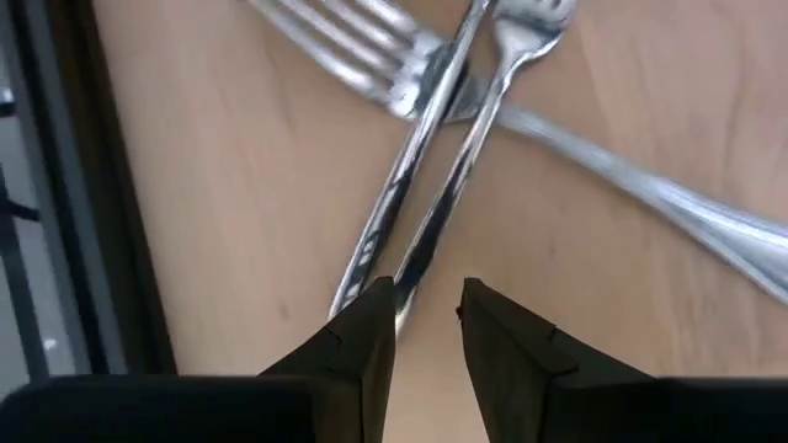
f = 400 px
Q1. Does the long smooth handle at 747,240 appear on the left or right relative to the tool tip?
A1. Looks like right.

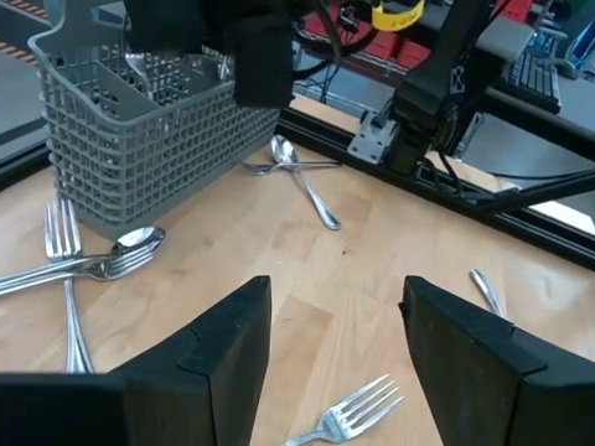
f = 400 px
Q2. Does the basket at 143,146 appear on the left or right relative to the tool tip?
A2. Looks like left.

